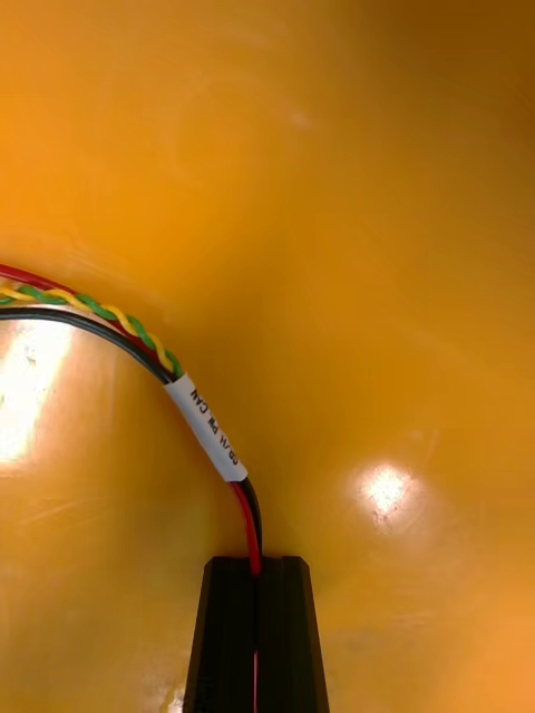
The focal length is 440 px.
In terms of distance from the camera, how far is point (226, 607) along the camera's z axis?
0.087m

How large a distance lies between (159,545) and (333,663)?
6.3 cm

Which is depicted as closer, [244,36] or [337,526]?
[244,36]

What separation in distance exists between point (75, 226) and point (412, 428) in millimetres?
74

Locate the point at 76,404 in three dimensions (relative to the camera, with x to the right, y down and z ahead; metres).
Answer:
(-0.035, 0.009, 0.084)

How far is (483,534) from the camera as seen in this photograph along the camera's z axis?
10.2cm

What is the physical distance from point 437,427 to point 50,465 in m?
0.079

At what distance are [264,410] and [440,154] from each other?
5.4 centimetres

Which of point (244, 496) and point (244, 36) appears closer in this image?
point (244, 36)

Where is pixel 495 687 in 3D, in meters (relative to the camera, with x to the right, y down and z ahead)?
(0.069, 0.097, 0.127)

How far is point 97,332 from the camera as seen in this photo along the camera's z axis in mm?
78

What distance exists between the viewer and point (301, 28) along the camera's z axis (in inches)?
2.45

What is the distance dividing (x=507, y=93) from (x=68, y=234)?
2.87 inches

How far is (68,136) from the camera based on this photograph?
66 millimetres

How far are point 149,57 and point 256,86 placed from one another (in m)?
0.016

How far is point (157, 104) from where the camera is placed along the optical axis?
0.065 meters

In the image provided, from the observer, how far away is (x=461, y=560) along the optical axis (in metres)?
0.106

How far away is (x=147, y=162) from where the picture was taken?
0.068 m

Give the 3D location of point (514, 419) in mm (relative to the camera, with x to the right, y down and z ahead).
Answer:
(53, 13, 90)

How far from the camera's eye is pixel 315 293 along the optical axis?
0.256 ft

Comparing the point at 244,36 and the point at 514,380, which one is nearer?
the point at 244,36
